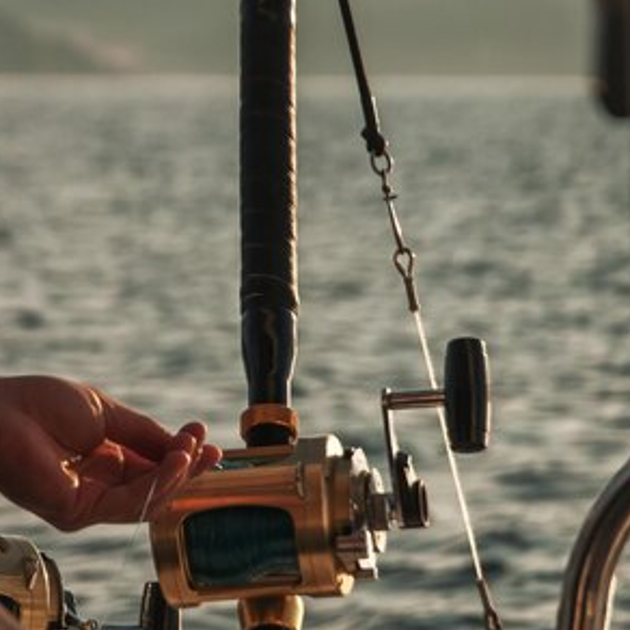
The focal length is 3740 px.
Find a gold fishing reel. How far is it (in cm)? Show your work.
Pixel: (309, 499)
Opposite edges: (158, 581), (486, 400)
Span in pixels = √((486 - 158)² + (581 - 400)²) = 375 px
Actual span ≈ 20.9 cm
Depth = focal length × actual span / span in pixels = 3740 × 20.9 / 375 = 208.4 cm
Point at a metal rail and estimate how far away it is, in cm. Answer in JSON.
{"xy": [615, 525], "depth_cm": 196.4}
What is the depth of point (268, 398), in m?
2.20
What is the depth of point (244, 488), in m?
2.08
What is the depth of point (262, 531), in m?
2.08
